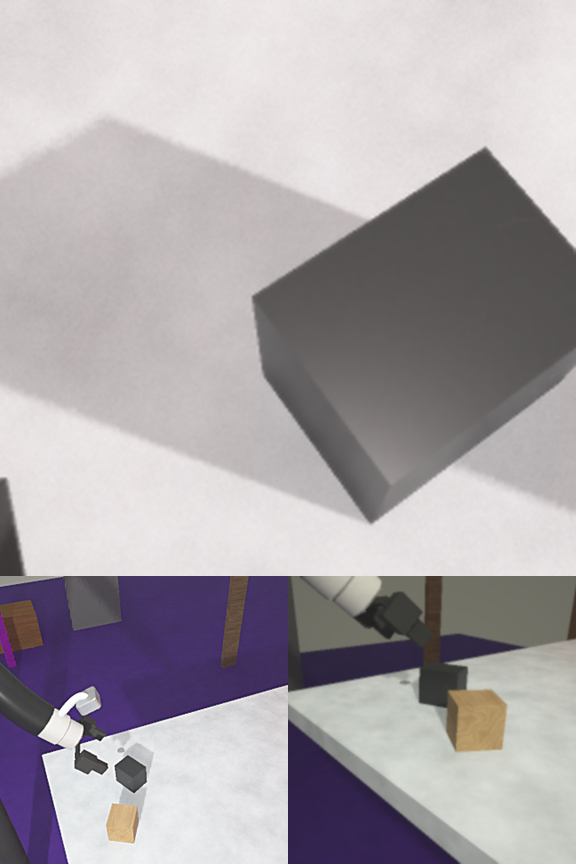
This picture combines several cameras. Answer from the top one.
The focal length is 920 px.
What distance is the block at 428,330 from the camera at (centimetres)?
16.7
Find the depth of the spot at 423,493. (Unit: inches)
8.1
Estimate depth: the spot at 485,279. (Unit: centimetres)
17.0
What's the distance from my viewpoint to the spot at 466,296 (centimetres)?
16.9
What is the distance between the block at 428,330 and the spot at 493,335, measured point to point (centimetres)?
1.2
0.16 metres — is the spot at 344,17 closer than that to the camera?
no
